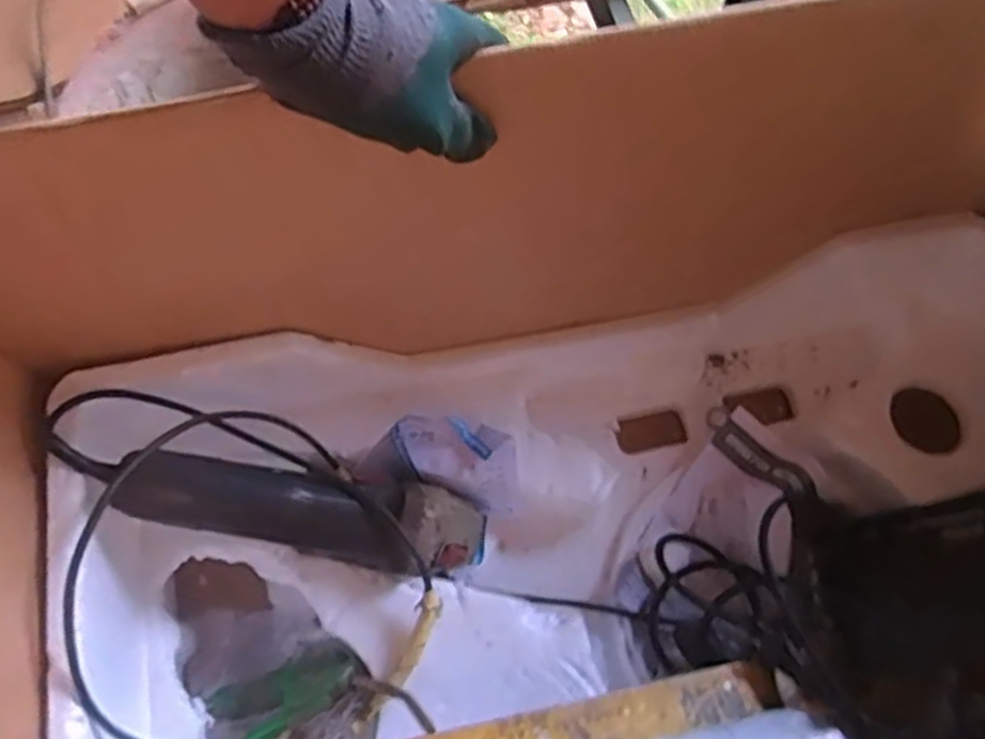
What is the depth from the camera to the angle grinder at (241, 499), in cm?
63.3
